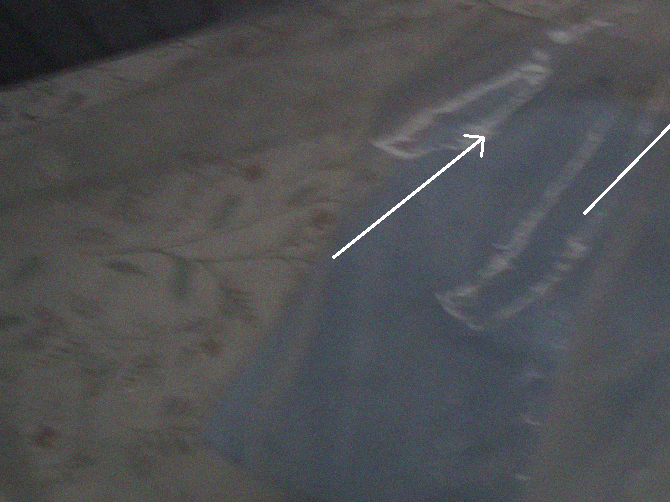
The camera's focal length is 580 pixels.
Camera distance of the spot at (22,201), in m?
0.519 m
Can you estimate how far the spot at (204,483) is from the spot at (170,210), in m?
0.199 m
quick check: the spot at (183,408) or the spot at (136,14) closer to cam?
The spot at (183,408)
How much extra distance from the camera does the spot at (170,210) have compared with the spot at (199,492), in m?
0.135 m
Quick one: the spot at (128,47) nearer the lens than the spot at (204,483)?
No
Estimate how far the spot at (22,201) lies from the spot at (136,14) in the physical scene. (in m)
0.198 m
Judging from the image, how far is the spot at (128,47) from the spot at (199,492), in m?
0.432 m
